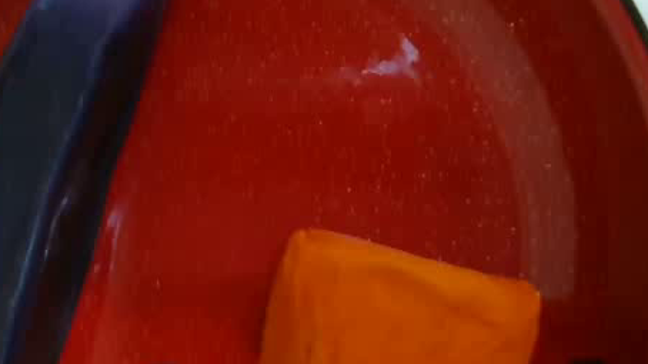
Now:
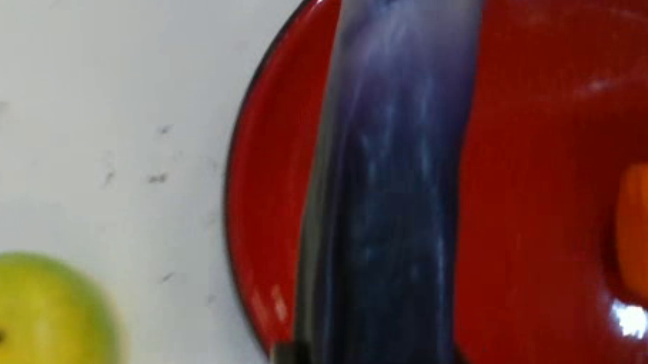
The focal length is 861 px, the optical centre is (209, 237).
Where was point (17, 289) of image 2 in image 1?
out of view
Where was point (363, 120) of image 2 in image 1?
moved
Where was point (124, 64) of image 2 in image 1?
out of view
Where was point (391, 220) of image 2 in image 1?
moved
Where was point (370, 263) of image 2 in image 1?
moved
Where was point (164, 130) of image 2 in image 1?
out of view
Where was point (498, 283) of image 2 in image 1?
[118, 343]
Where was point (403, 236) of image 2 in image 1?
moved
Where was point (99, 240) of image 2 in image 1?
out of view
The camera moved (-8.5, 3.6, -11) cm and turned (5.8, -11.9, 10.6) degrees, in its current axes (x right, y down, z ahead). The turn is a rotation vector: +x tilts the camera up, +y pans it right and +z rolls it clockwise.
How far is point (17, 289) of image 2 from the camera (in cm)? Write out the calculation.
Match in image 1: out of view, so can't triangulate
Estimated depth ≈ 35.5 cm
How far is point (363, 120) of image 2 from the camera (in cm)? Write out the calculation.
Match in image 1: it moved, so can't triangulate
Estimated depth ≈ 14.7 cm
